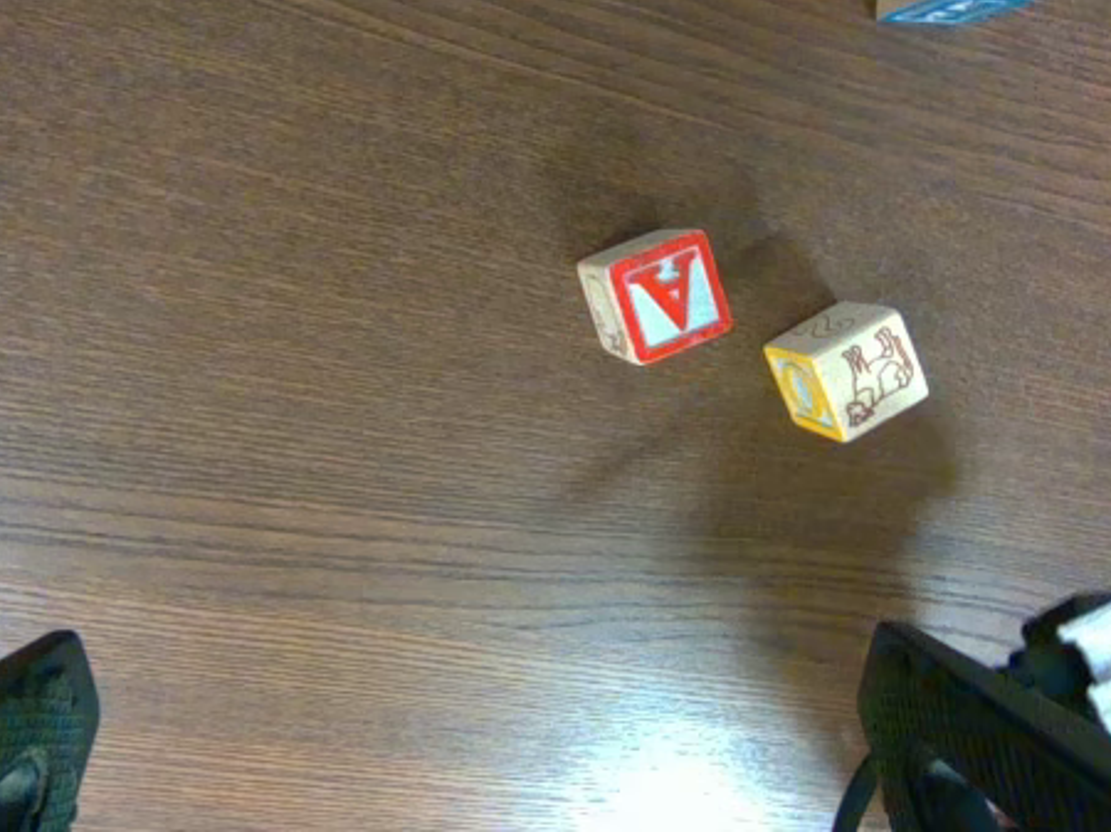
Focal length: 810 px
is a 2 centimetres opening between the fingers too small for the pale tan block at (x=845, y=361)? (yes/no) Answer: Yes
Should the pale tan block at (x=845, y=361) go down or up in the frame in order to reach the blue-sided block at (x=956, y=8)? Answer: Up
